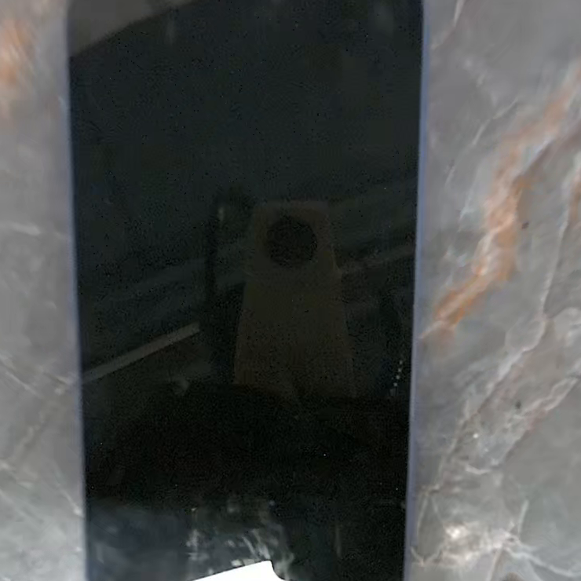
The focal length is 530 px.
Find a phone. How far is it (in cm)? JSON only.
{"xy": [245, 66], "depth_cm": 10.5}
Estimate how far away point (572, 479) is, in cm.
11.7
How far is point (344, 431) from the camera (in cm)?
11.2
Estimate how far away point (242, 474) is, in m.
0.115
